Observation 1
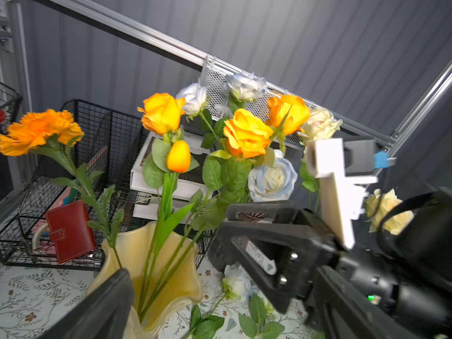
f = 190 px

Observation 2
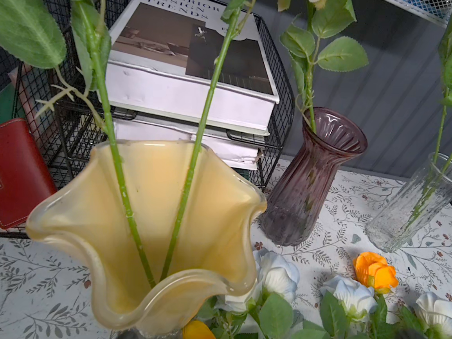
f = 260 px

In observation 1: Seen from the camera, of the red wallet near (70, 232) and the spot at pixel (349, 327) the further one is the red wallet near (70, 232).
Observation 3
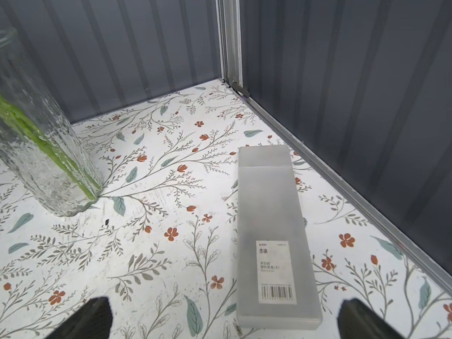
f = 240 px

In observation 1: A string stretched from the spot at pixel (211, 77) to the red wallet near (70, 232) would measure 0.458 m.
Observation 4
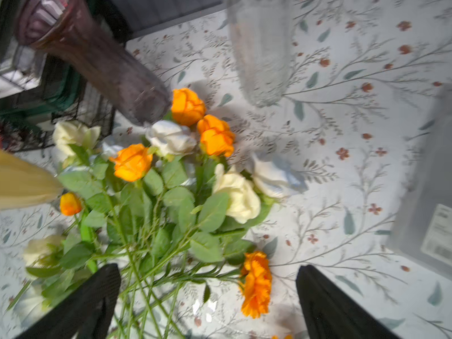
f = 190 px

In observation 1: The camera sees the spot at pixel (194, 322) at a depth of 0.413 m.
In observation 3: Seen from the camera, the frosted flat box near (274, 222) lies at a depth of 0.259 m.
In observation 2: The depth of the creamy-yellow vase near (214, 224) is 0.244 m.
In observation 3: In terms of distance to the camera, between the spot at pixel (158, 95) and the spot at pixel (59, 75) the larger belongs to the spot at pixel (158, 95).
